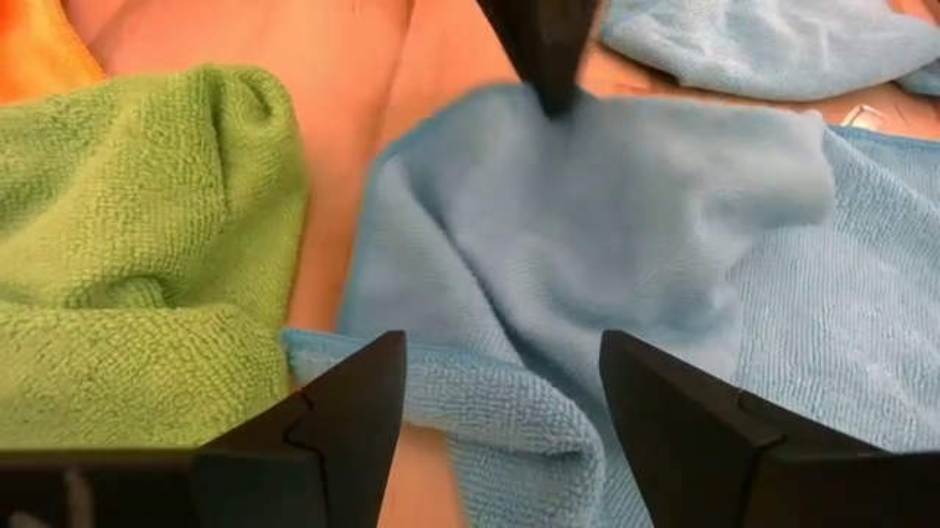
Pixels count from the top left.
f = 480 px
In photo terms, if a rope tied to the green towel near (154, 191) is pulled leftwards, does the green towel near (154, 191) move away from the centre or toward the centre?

Away from the centre.

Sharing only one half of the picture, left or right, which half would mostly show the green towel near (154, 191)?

Left.

